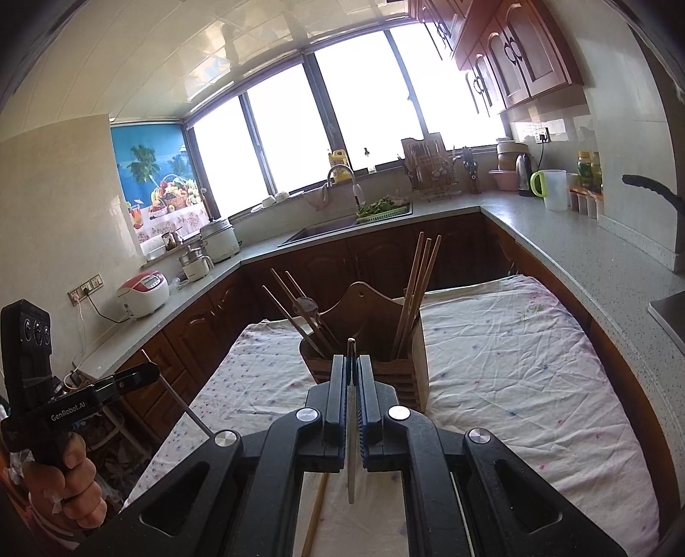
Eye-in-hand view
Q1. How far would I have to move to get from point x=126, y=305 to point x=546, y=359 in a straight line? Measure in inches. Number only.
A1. 68.0

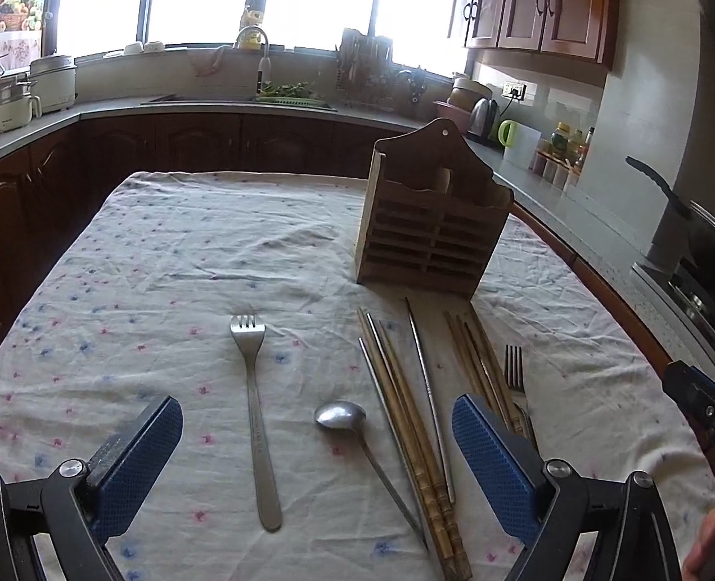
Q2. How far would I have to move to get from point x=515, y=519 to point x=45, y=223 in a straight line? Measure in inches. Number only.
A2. 56.3

